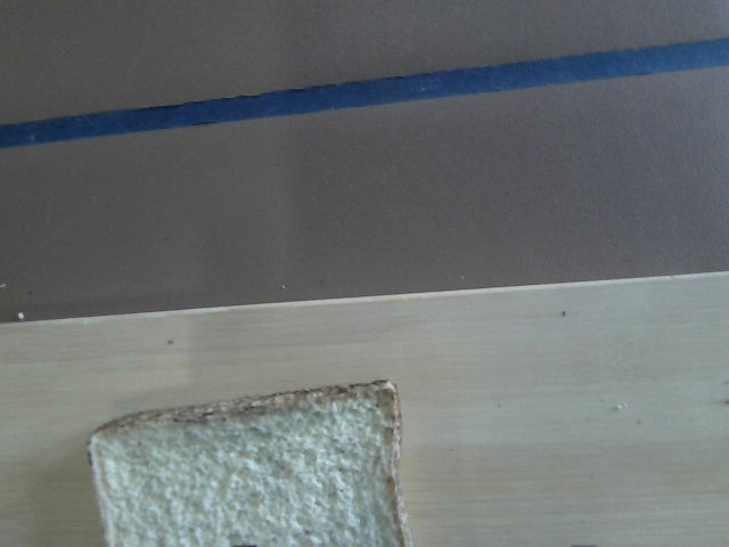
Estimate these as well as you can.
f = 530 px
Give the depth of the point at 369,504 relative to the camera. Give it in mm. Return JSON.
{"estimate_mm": 181}
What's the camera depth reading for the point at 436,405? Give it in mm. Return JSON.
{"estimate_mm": 189}
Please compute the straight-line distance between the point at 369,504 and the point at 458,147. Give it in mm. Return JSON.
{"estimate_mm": 135}
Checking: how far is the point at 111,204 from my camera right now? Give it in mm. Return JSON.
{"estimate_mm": 219}
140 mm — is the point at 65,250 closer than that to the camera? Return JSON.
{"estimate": false}
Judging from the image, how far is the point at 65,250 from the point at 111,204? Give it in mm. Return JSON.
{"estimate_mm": 28}
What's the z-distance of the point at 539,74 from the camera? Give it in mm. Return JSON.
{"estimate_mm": 202}
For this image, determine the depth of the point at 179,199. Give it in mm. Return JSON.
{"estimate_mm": 216}
